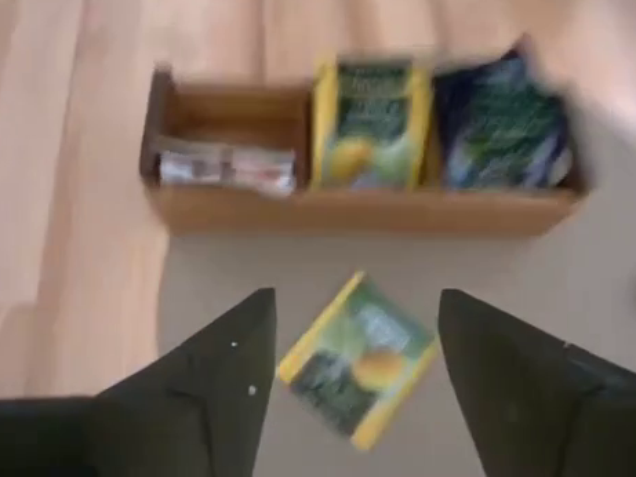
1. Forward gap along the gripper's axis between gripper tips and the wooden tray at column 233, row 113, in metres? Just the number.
0.191
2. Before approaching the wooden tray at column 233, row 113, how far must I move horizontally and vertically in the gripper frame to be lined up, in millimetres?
65 to the left, then 27 up
